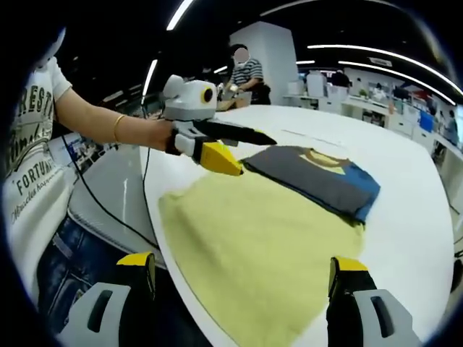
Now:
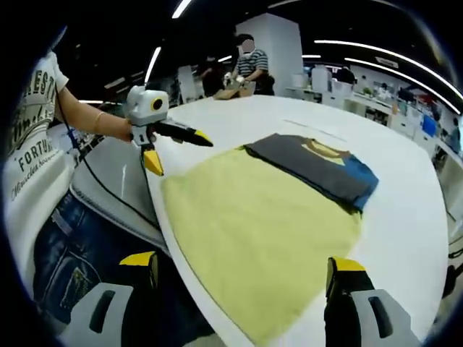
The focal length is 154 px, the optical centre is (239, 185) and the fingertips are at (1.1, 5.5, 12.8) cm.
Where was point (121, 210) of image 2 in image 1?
[124, 232]
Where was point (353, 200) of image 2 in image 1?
[355, 212]
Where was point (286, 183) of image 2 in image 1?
[285, 198]
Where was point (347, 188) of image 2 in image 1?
[348, 199]
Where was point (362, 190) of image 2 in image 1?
[364, 200]
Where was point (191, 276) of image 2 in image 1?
[190, 296]
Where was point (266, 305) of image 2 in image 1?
[266, 324]
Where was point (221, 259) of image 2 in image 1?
[220, 280]
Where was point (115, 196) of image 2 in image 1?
[116, 218]
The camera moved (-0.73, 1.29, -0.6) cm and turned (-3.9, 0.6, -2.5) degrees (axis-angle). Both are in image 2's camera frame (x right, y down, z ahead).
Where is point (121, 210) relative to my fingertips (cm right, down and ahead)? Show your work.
In image 1: (124, 232)
Lens distortion: too large to triangulate
Depth: about 18.4 cm
Right of the camera: about -18.2 cm
Down from the camera: about 3.8 cm
Offset = (right, down, depth) - fingertips = (-18.2, 3.8, 18.4) - (1.1, 5.5, 12.8) = (-19.3, -1.7, 5.6) cm
Between the fingers? no
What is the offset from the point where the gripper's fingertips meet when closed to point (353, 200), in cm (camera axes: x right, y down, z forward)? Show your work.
In image 1: (355, 212)
Lens distortion: too large to triangulate
Depth: about 21.0 cm
Right of the camera: about 19.5 cm
Down from the camera: about 2.6 cm
Offset = (right, down, depth) - fingertips = (19.5, 2.6, 21.0) - (1.1, 5.5, 12.8) = (18.4, -2.9, 8.2) cm
Between the fingers? no
